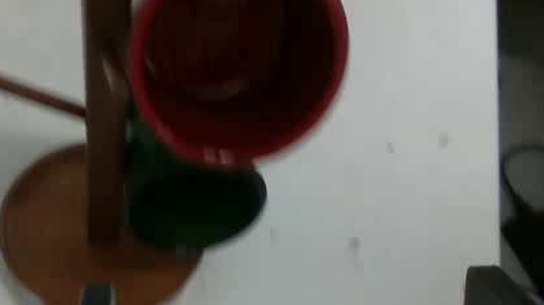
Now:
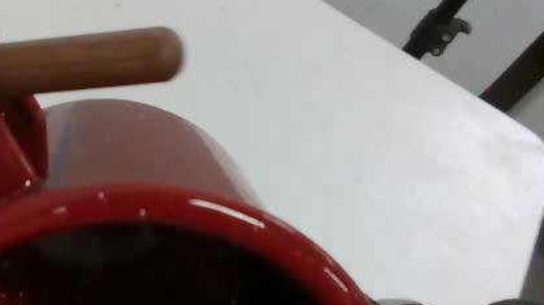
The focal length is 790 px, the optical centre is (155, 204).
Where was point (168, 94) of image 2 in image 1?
out of view
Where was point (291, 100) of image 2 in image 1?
out of view
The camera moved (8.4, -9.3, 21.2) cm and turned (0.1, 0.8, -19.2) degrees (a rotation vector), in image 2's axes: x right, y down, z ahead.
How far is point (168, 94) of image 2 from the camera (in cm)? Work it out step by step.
Same point in image 1: out of view, so can't triangulate
Depth by eye ≈ 50.9 cm
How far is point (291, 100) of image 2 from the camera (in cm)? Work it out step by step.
Same point in image 1: out of view, so can't triangulate
Depth by eye ≈ 53.9 cm
